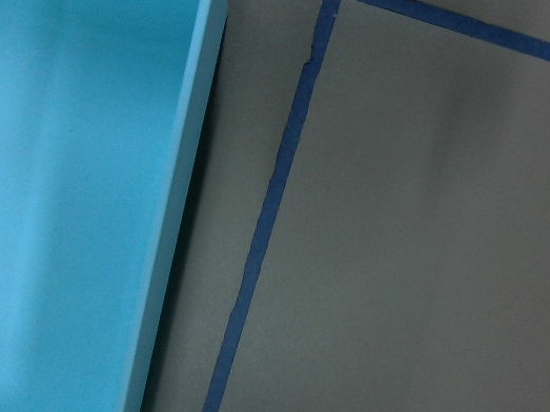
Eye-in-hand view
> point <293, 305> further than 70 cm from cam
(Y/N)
N
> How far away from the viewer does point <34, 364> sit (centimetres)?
About 31.7 cm
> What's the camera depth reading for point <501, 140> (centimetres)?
About 29.4 cm
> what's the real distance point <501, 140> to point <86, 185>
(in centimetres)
About 25.5 cm
